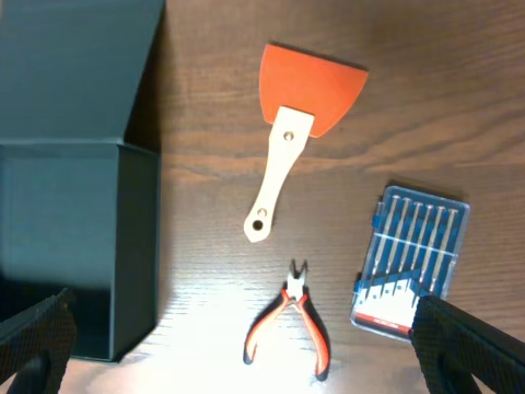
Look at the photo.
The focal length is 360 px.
[request] What's the along-axis gap between the gripper tips and the scraper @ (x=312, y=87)?
[reply] about 27.1 centimetres
[request] What's the along-axis gap between the gripper tips and the pliers?
[reply] about 19.9 centimetres
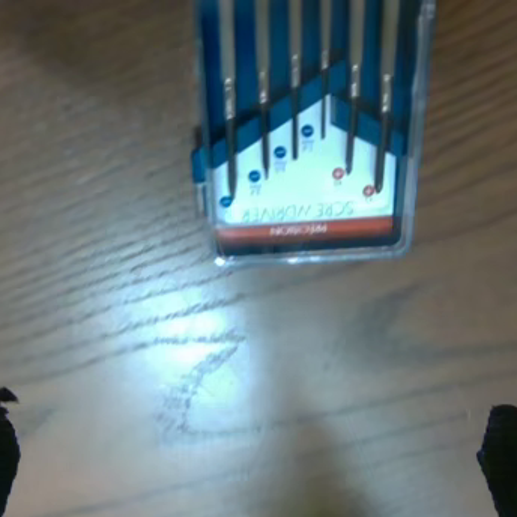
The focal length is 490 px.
[request] What's the along-axis gap between the gripper tips and the screwdriver @ (x=385, y=105)?
[reply] about 9.9 centimetres
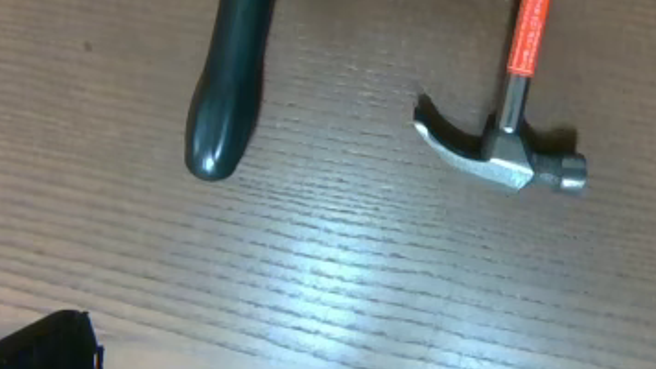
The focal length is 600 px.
[request] What's the along-axis gap between the gripper tips and the screwdriver?
[reply] about 12.8 centimetres
